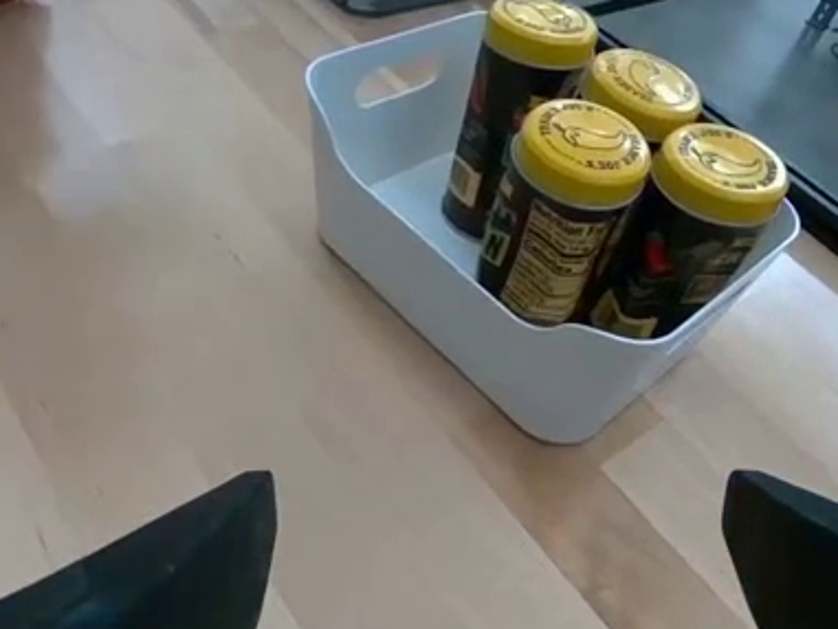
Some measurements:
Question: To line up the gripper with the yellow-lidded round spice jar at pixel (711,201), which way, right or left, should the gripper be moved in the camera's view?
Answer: right

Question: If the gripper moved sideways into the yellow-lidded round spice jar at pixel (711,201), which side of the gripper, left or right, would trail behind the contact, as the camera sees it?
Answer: left

